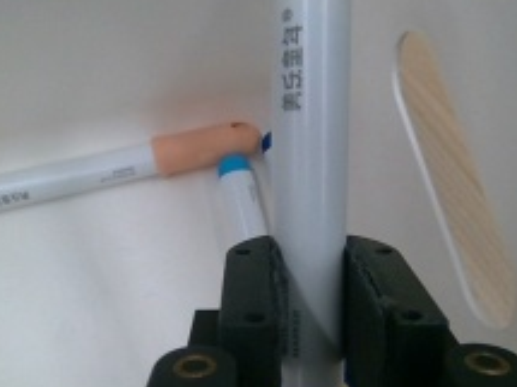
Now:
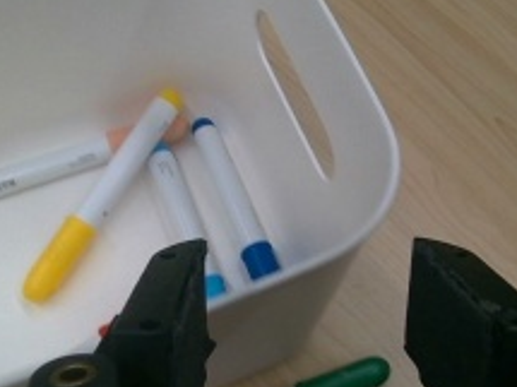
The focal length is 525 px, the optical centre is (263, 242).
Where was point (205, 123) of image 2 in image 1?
[281, 143]
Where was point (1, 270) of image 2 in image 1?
[3, 310]
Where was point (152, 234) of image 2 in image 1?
[197, 285]
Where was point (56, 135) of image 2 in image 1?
[85, 136]
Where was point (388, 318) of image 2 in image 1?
out of view
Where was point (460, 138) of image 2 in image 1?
out of view
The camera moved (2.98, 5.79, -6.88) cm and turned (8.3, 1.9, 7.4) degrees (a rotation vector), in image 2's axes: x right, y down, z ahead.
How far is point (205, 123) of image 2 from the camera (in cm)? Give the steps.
Same point in image 1: (281, 143)
Lens distortion: small
With the camera's turn undone = (281, 143) rotated by (-8.3, -1.9, -7.4) degrees = (256, 220)
Disparity in y = 220 - 123 = 97 px
Pixels from centre = 220 - 242 = -22 px
Depth = (focal length × move down - pixels from centre × move ahead) / disparity = (525 × 5.79 - (-22) × (-6.88)) / 97 = (3039.75 - 151.36) / 97 = 2888.39 / 97 = 29.8 cm
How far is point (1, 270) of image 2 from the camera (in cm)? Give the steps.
Same point in image 1: (3, 310)
Lens distortion: small
With the camera's turn undone = (3, 310) rotated by (-8.3, -1.9, -7.4) degrees = (-12, 427)
Disparity in y = 427 - 270 = 157 px
Pixels from centre = 427 - 242 = 185 px
Depth = (focal length × move down - pixels from centre × move ahead) / disparity = (525 × 5.79 - 185 × (-6.88)) / 157 = (3039.75 - (-1272.8)) / 157 = 4312.55 / 157 = 27.5 cm
